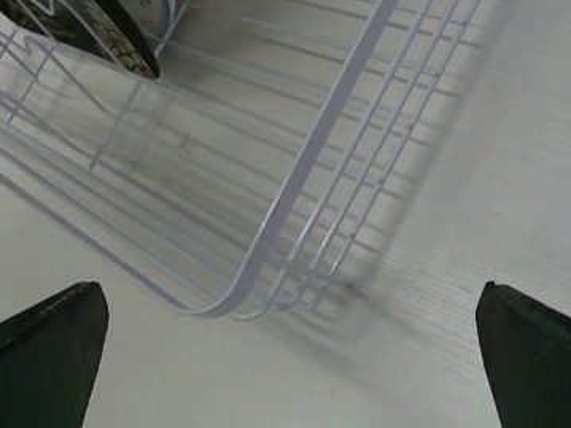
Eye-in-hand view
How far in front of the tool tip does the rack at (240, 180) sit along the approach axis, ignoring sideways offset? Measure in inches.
6.9 inches.
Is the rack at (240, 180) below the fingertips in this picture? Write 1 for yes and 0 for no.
0.
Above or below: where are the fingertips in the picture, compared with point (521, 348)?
Above.
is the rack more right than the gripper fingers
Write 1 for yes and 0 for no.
0
